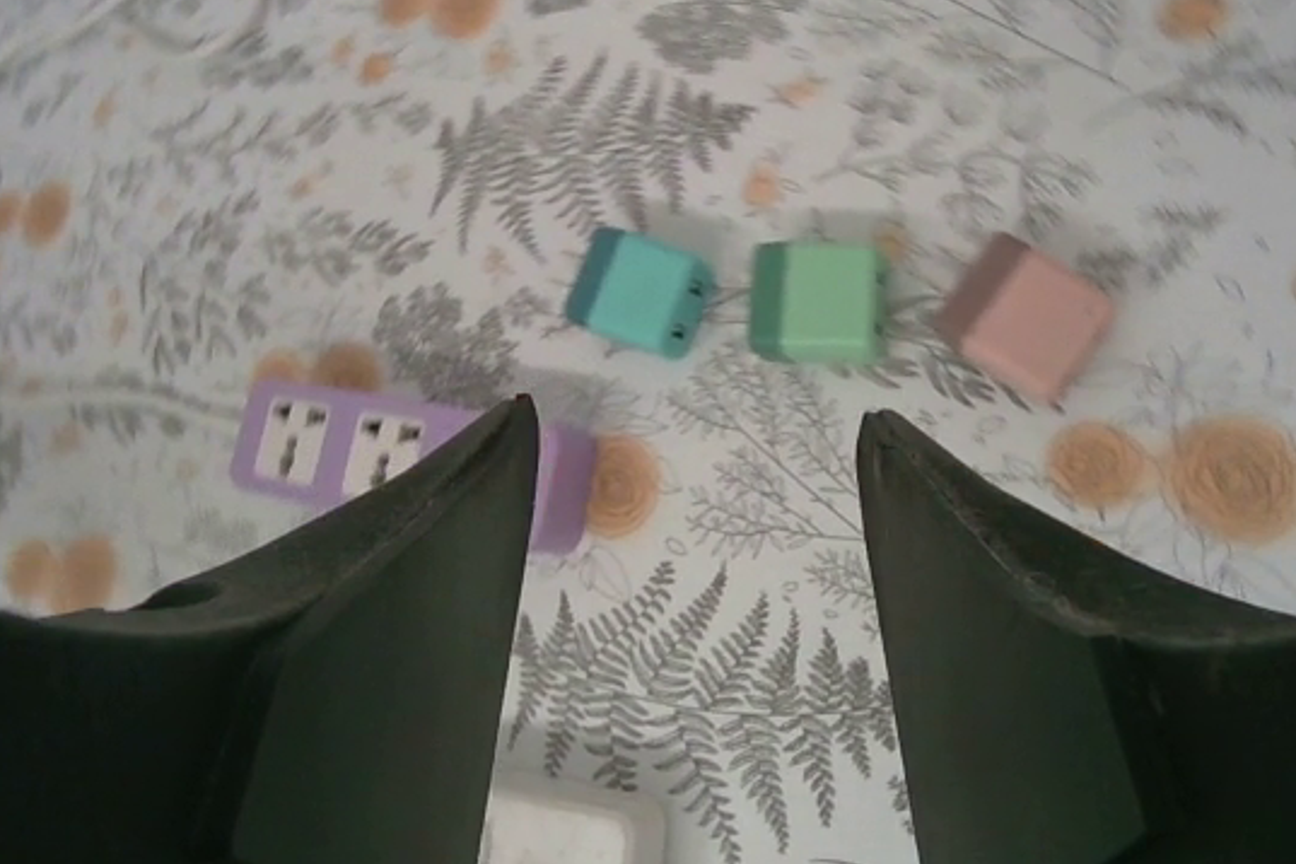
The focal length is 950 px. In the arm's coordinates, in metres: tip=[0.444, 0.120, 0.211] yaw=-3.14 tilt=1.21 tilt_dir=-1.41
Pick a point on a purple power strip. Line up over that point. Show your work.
Purple power strip: at (353, 447)
Going straight down, the gripper lands at: (919, 525)
Error right in the picture ~ -0.220 m
Error up in the picture ~ 0.033 m
Picture right, in the arm's axes = (cos(yaw), sin(yaw)) = (cos(-3.14), sin(-3.14)) = (-1.000, -0.002)
Picture up, in the arm's axes = (-sin(yaw), cos(yaw)) = (0.002, -1.000)
Move = error right * picture right + error up * picture up = -0.220 * (-1.000, -0.002) + 0.033 * (0.002, -1.000) = (0.220, -0.033) m
Target = tip + move = (0.444, 0.120) + (0.220, -0.033) = (0.664, 0.087) m
Length of the move = sqrt(0.220**2 + (-0.033)**2) = 0.222 m
Lined up to begin with (within 0.02 m)? 0.222 >= 0.02, so no
